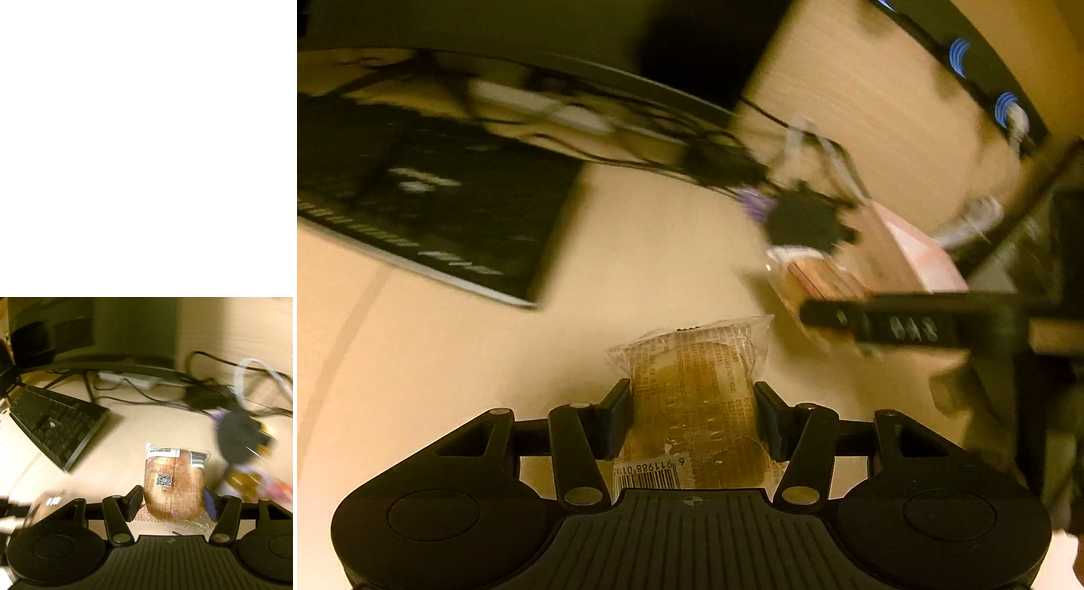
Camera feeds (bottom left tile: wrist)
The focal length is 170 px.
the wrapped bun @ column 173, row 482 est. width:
49 mm.
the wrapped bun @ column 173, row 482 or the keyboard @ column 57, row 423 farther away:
The keyboard.
